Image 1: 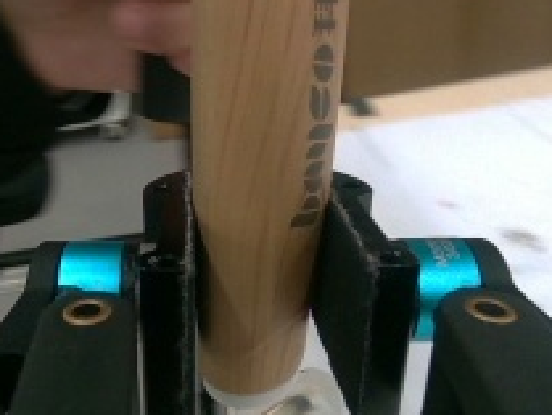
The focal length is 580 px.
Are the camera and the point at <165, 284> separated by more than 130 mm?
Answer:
no
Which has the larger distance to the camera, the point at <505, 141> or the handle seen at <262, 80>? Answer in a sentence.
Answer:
Between the point at <505, 141> and the handle seen at <262, 80>, the greater distance from the camera belongs to the point at <505, 141>.
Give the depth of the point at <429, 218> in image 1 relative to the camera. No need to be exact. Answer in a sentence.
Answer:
Relative to the camera, the point at <429, 218> in image 1 sits at a depth of 390 mm.
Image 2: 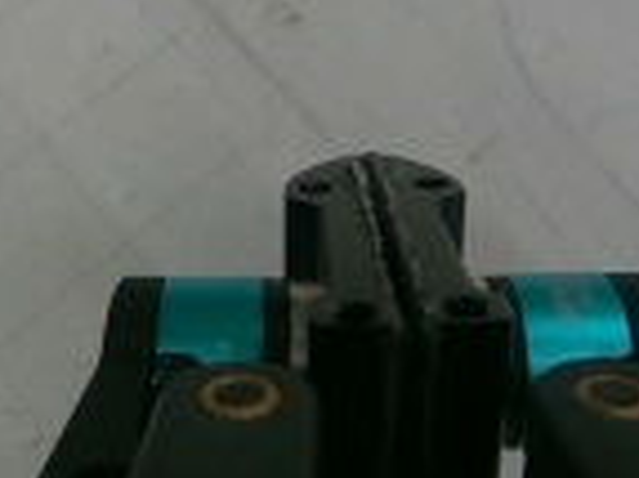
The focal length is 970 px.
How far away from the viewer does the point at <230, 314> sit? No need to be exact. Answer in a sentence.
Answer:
The z-distance from the camera to the point at <230, 314> is 85 mm.
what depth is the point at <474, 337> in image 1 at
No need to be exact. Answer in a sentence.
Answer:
The camera sees the point at <474, 337> in image 1 at a depth of 71 mm.
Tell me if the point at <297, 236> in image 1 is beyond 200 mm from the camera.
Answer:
no
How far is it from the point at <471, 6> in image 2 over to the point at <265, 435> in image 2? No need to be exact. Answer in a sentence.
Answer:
As the crow flies, the point at <471, 6> in image 2 to the point at <265, 435> in image 2 is 86 mm.
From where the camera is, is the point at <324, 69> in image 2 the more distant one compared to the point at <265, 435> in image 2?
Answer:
yes
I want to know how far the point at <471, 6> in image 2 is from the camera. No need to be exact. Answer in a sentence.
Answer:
The range from the camera to the point at <471, 6> in image 2 is 134 mm.
